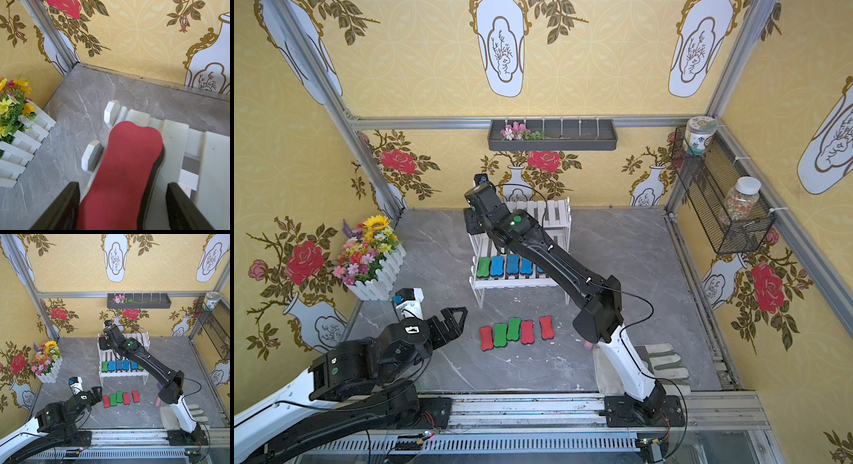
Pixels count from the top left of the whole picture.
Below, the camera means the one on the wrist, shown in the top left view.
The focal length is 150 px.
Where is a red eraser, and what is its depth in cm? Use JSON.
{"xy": [128, 155], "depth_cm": 9.8}
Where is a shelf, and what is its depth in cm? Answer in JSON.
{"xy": [219, 155], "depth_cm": 10.4}
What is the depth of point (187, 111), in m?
0.426
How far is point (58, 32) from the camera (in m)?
0.536
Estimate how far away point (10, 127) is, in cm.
31.0
